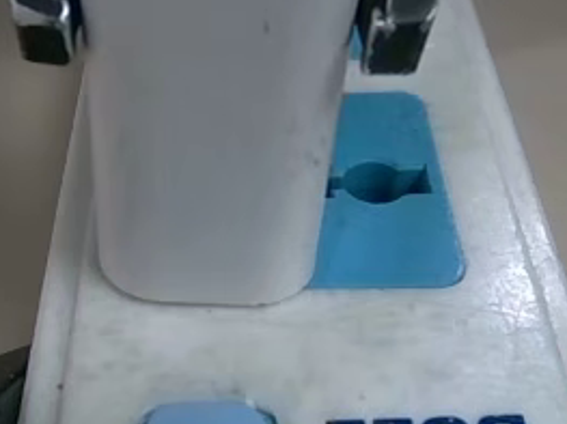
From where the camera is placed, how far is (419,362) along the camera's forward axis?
0.085 m

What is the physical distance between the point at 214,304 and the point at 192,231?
0.010 metres

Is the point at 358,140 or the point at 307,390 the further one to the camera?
the point at 358,140

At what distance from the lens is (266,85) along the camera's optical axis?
0.072m

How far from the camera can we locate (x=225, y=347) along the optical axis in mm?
85

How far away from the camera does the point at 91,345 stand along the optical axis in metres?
0.085

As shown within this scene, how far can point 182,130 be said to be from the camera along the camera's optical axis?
0.076 m

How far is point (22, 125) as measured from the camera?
17.0cm

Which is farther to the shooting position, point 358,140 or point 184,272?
point 358,140

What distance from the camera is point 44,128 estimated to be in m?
0.170

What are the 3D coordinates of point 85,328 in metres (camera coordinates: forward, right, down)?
(0.087, -0.021, 0.012)

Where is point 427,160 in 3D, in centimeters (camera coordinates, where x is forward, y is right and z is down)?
(10.5, 1.7, -0.6)

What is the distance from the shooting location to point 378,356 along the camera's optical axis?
0.281 ft

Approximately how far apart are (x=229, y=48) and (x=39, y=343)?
0.037 m

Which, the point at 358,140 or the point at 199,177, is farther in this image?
the point at 358,140

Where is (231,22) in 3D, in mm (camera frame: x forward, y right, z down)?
(68, -4, -15)

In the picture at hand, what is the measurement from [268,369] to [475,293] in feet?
0.080

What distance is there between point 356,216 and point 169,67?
0.035 m

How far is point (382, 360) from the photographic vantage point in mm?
85

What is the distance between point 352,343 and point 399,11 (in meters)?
0.033
